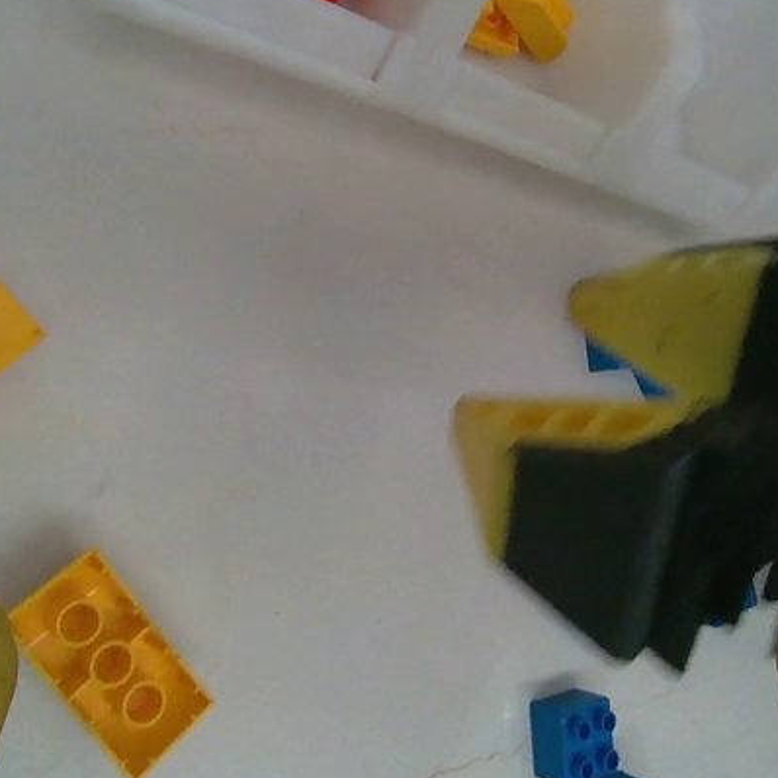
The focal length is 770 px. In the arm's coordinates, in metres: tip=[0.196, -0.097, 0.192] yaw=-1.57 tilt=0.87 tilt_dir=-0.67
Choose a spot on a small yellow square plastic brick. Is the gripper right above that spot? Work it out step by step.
Small yellow square plastic brick: at (83, 628)
Where the gripper would land: (51, 552)
Error right in the picture ≈ 0.006 m
Error up in the picture ≈ -0.020 m
Picture right, in the arm's axes = (cos(yaw), sin(yaw)) = (cos(-1.57), sin(-1.57)) = (0.001, -1.000)
Picture up, in the arm's axes = (-sin(yaw), cos(yaw)) = (1.000, 0.001)
Move = error right · picture right + error up · picture up = 0.006 · (0.001, -1.000) + (-0.020) · (1.000, 0.001) = (-0.020, -0.006) m
Goal = tip + move = (0.196, -0.097) + (-0.020, -0.006) = (0.176, -0.103) m
Distance to move = √((-0.020)² + (-0.006)²) = 0.021 m
Lined up (within 0.02 m)? 0.021 ≥ 0.02, so no
